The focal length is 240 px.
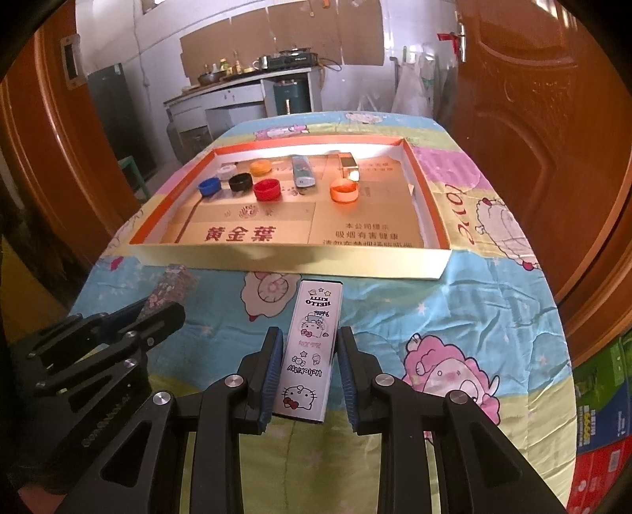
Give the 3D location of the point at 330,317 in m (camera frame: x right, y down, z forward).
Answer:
(0.009, 0.024, 0.124)

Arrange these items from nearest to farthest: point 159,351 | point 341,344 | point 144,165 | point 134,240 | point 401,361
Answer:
point 341,344, point 401,361, point 159,351, point 134,240, point 144,165

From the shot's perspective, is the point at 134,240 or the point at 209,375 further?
the point at 134,240

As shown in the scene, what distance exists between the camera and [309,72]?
45.87 inches

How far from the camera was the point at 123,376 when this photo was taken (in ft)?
0.228

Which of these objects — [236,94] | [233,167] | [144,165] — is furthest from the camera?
[144,165]

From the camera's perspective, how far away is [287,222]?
0.233 metres

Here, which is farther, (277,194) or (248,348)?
(277,194)

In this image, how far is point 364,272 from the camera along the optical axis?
0.179m

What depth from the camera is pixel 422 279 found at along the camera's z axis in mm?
176

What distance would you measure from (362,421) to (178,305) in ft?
0.426

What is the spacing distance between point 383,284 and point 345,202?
0.103 m

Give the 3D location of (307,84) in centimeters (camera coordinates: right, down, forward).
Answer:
(-2.8, -129.1, 132.8)

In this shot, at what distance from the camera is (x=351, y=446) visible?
10.8cm

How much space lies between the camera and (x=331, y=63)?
1.395 m

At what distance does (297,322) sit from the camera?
12.3 centimetres

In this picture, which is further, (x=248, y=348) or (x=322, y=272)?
(x=322, y=272)

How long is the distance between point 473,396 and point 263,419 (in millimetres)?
130

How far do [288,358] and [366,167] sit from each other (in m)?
0.265

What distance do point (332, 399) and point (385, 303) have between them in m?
0.076

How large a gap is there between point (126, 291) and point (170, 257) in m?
0.071

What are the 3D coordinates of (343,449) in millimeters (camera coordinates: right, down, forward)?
(17, 99, 108)

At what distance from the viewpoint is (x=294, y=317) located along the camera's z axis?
0.126m
